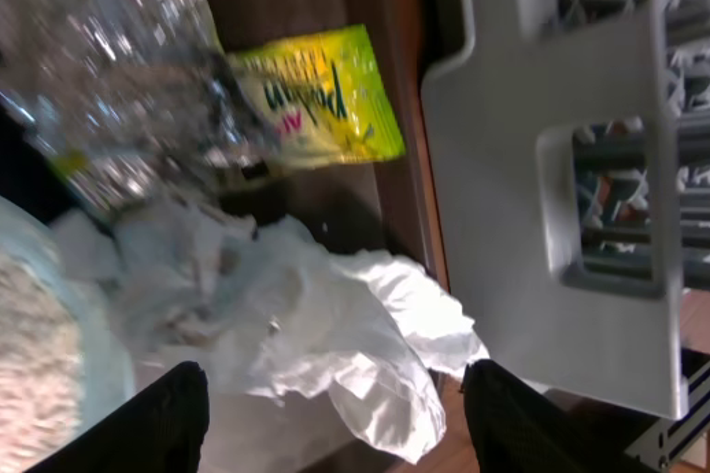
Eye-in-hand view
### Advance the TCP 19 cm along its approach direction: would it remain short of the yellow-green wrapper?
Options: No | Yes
No

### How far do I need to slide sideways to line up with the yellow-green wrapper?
left by 0.8 cm

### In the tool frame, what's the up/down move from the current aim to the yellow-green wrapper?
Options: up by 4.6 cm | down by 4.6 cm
up by 4.6 cm

